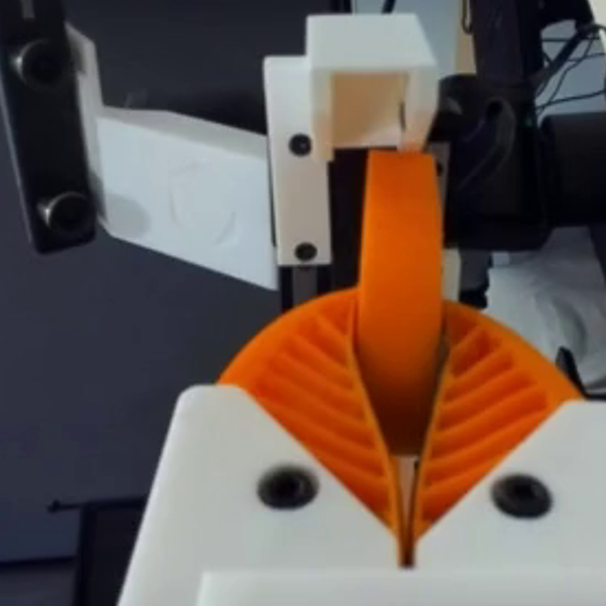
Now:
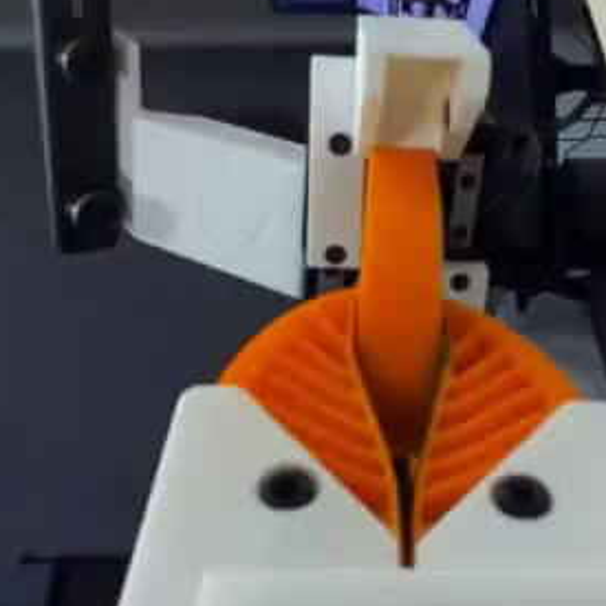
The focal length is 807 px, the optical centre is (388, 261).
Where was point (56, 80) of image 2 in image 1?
[13, 84]
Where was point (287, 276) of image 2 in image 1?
[262, 271]
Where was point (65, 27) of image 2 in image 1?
[16, 30]
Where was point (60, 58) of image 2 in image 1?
[15, 61]
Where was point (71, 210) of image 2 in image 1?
[43, 211]
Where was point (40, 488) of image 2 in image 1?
[61, 438]
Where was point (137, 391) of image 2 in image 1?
[148, 338]
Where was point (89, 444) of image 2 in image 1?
[105, 392]
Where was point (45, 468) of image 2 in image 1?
[64, 418]
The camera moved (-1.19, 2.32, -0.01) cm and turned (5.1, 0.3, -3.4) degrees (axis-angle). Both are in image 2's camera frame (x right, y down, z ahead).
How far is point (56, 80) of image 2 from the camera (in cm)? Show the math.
Same point in image 1: (13, 84)
Lens distortion: small
Without the rotation = (13, 84) rotated by (-5.1, -0.3, 3.4) degrees = (23, 136)
Disparity in y = 136 - 80 = 56 px
Pixels from centre = 136 - 261 = -125 px
Depth = (focal length · move down - pixels from centre · move ahead) / disparity = (807 · 2.32 - (-125) · (-0.01)) / 56 = (1872.24 - 1.25) / 56 = 1870.99 / 56 = 33.4 cm
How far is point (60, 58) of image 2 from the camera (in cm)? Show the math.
Same point in image 1: (15, 61)
Lens distortion: small
Without the rotation = (15, 61) rotated by (-5.1, -0.3, 3.4) degrees = (27, 114)
Disparity in y = 114 - 58 = 56 px
Pixels from centre = 114 - 261 = -147 px
Depth = (focal length · move down - pixels from centre · move ahead) / disparity = (807 · 2.32 - (-147) · (-0.01)) / 56 = (1872.24 - 1.47) / 56 = 1870.77 / 56 = 33.4 cm
